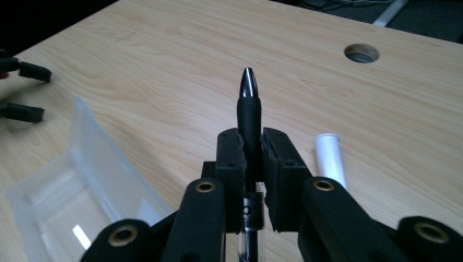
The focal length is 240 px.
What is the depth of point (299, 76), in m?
0.34
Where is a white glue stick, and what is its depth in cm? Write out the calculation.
Pixel: (330, 168)
Edge pixels: (317, 163), (341, 159)
Size in the image = sqrt((341 - 317)**2 + (163 - 159)**2) = 24 px
Real size ~ 2.3 cm
Distance = focal length * real size / size in the image = 240 * 2.3 / 24 = 23.0 cm
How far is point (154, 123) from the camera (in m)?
0.32
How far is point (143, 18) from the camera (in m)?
0.50
